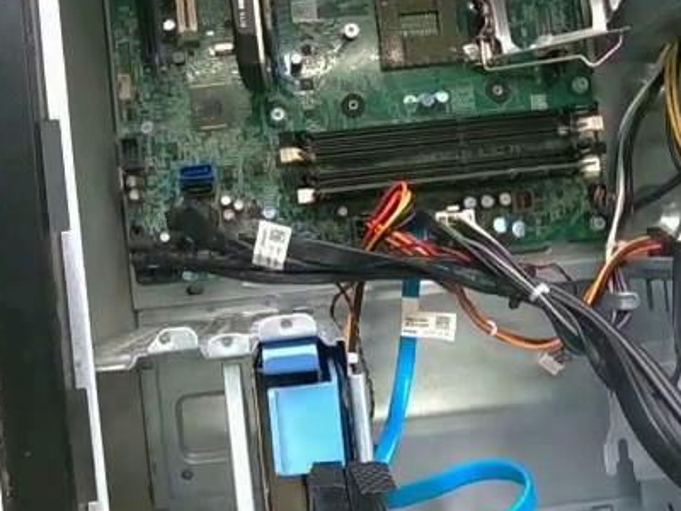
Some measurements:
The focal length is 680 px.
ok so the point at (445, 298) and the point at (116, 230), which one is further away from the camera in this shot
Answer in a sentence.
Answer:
Of the point at (445, 298) and the point at (116, 230), the camera is farther from the point at (445, 298).
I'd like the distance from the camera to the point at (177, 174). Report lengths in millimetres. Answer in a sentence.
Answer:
The point at (177, 174) appears at a camera distance of 333 mm.
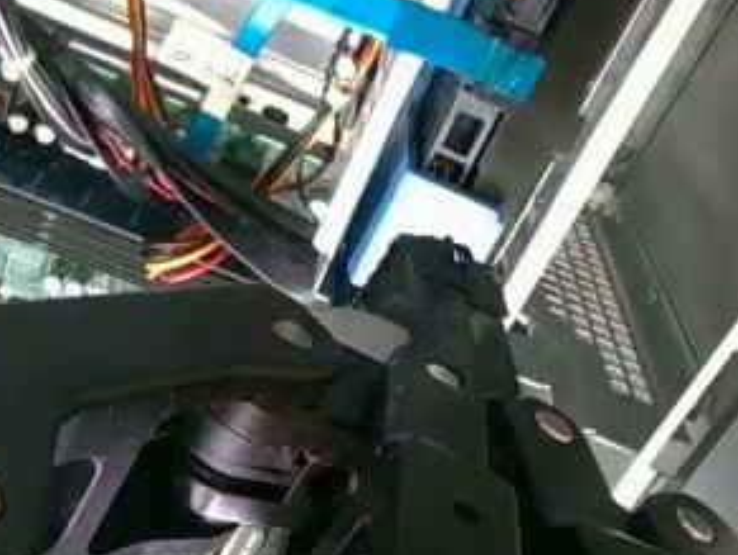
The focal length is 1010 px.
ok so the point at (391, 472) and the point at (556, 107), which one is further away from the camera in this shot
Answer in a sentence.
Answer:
Of the point at (391, 472) and the point at (556, 107), the camera is farther from the point at (556, 107).
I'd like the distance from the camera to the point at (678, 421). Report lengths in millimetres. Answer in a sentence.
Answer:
The point at (678, 421) appears at a camera distance of 201 mm.
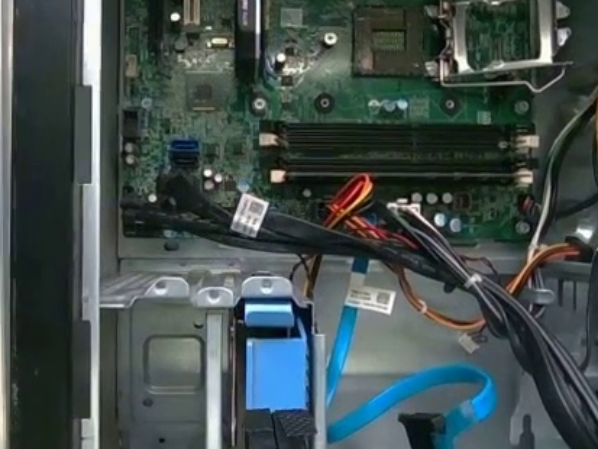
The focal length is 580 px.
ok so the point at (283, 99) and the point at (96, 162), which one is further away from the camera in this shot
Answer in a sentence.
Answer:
Of the point at (283, 99) and the point at (96, 162), the camera is farther from the point at (283, 99).
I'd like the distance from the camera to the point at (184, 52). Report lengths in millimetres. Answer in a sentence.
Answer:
The point at (184, 52) appears at a camera distance of 332 mm.
